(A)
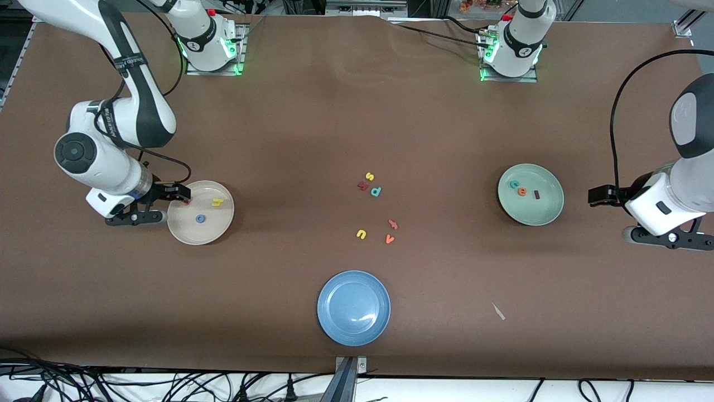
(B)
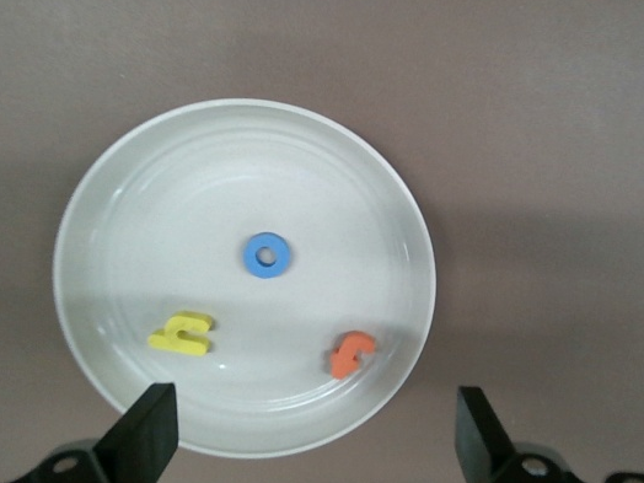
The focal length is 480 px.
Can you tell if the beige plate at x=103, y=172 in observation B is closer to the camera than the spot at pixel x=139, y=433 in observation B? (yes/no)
no

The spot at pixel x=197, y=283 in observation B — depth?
Roughly 27.5 cm from the viewpoint.

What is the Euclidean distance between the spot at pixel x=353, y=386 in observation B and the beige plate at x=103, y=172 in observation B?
I'd say 17.8 cm.

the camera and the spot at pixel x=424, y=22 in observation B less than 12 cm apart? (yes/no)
no

